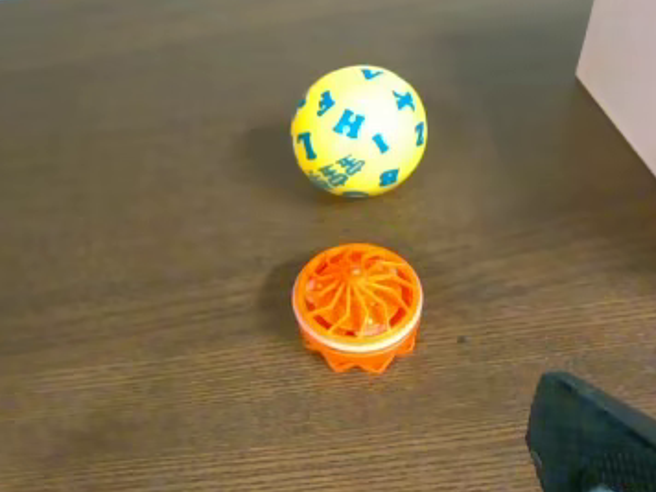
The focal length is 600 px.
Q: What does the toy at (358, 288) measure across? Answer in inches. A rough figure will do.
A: 2 in
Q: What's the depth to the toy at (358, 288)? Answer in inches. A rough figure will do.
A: 10 in
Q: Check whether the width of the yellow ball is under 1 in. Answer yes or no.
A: No
